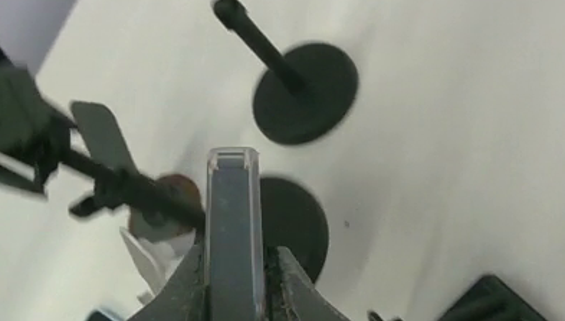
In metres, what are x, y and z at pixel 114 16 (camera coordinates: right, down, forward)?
(-0.237, -0.202, 0.870)

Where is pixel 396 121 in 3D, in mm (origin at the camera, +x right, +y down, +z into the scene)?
(100, -34, 563)

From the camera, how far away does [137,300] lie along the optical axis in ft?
2.02

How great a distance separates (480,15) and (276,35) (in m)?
0.22

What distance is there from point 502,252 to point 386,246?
0.09 metres

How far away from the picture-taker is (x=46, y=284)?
2.296ft

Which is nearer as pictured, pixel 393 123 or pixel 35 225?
pixel 393 123

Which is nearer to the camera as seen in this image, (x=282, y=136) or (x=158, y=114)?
(x=282, y=136)

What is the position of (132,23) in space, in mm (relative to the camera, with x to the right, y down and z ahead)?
(-204, -185, 841)

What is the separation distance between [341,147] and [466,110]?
0.11 m

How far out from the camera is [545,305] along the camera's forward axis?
0.43 meters

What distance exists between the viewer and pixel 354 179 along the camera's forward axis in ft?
1.83

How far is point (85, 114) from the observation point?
1.854 feet

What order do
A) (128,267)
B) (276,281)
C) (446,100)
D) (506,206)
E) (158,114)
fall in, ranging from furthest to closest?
1. (158,114)
2. (128,267)
3. (446,100)
4. (506,206)
5. (276,281)

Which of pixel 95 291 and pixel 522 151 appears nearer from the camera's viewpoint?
pixel 522 151

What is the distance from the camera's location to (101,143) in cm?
56.0

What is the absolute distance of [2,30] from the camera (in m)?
0.91

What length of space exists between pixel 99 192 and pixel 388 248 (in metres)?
0.26

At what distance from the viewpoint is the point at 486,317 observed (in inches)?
16.22

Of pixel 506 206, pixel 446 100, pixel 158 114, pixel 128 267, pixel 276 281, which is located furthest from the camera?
pixel 158 114

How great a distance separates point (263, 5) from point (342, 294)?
14.29 inches

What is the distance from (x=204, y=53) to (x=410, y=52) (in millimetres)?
258

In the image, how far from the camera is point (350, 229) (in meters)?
0.54
